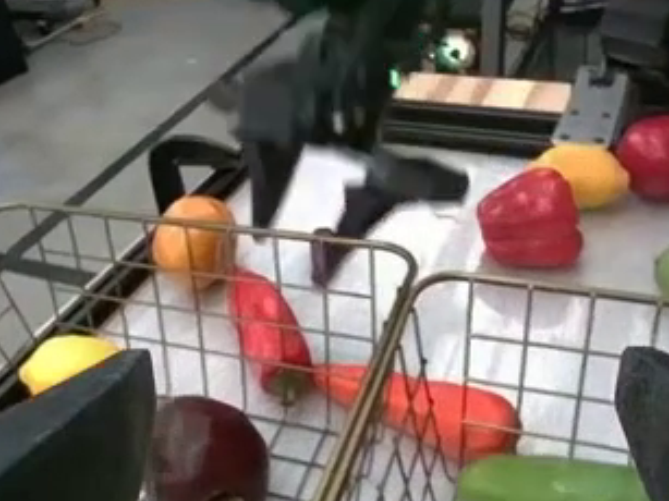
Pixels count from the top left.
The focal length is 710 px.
Which one is closer to the lens, the spot at (x=153, y=260) or the spot at (x=561, y=11), in this image? The spot at (x=153, y=260)
please estimate depth for the spot at (x=225, y=338)
Report lengths in centimetres. Approximately 52.1 cm
How far is the spot at (x=153, y=260) away from the spot at (x=284, y=395) in centimetres? Approximately 16.0 cm
Which would the camera see as farther away: the spot at (x=179, y=184) or the spot at (x=31, y=449)? The spot at (x=179, y=184)
Depth estimate for the spot at (x=284, y=395), please. Report lengths in centimetres. Approximately 46.4 cm
